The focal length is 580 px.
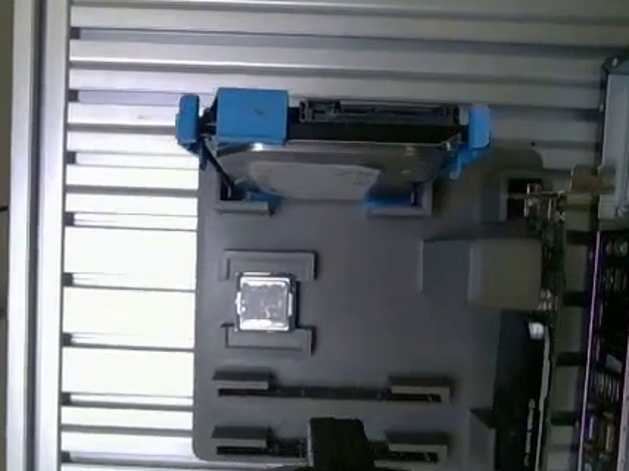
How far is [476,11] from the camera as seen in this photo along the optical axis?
1.255 ft

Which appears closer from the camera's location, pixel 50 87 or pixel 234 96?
pixel 234 96

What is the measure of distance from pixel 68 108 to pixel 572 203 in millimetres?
331

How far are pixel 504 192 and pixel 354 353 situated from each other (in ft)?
0.436

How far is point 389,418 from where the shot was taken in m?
0.364

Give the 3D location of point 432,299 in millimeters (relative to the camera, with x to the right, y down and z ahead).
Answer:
(74, 41, 369)

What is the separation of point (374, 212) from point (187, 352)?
0.151 metres

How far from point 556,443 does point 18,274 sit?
0.369m

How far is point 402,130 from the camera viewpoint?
8.80 inches

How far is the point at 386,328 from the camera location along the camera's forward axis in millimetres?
368

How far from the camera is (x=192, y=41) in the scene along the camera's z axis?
37.8cm

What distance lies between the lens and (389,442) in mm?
358

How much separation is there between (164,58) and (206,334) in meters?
0.179

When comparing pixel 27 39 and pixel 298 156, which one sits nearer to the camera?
pixel 298 156

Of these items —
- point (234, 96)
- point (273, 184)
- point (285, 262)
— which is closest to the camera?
point (234, 96)

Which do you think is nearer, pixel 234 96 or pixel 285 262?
pixel 234 96

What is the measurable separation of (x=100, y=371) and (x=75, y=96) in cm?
18.0

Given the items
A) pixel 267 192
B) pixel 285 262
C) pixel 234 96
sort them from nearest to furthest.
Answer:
pixel 234 96
pixel 267 192
pixel 285 262

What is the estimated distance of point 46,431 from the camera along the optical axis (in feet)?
1.206

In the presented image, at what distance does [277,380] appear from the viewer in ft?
1.195

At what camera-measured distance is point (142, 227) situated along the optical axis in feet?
1.229

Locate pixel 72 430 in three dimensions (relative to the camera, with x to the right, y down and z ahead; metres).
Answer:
(-0.160, 0.129, 0.370)

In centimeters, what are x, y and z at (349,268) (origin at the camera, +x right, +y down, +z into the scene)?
(2.2, 2.1, 36.8)
